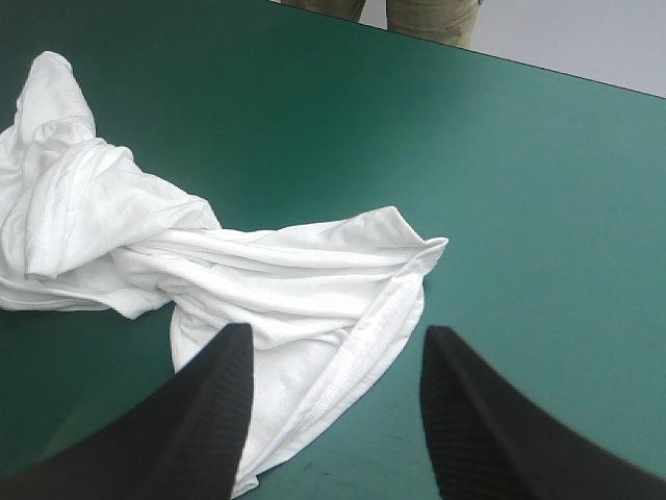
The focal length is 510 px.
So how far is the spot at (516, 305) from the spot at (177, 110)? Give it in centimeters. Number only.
40.0
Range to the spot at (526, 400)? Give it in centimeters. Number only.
8.8
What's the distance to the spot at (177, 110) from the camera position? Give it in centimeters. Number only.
56.6
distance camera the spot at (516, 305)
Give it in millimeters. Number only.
433
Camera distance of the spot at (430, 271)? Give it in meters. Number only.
0.453
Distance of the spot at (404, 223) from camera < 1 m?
Yes.
